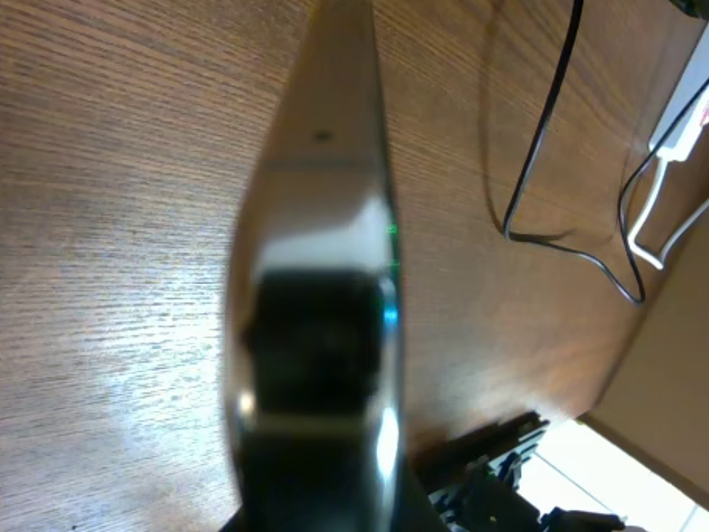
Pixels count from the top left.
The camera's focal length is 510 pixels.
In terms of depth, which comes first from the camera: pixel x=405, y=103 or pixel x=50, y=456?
Of pixel x=405, y=103 and pixel x=50, y=456, the lower depth value goes to pixel x=50, y=456.
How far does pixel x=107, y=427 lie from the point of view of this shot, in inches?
Pixel x=107, y=427 has a depth from the camera of 7.9 inches.
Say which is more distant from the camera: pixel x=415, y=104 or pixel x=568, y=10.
Of pixel x=415, y=104 and pixel x=568, y=10, the one farther from the camera is pixel x=568, y=10.
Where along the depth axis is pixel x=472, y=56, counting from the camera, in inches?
The photo places pixel x=472, y=56 at a depth of 10.1 inches.
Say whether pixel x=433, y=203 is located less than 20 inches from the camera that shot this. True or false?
true
